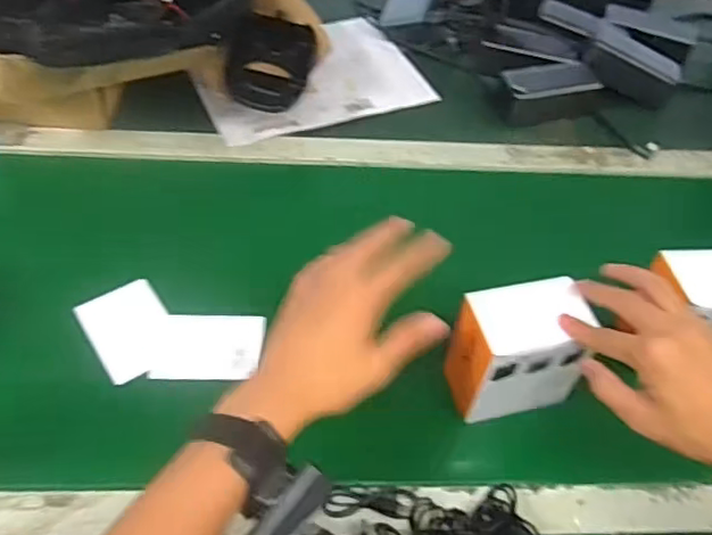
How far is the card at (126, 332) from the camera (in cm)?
62.4
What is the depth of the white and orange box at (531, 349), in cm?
57.0
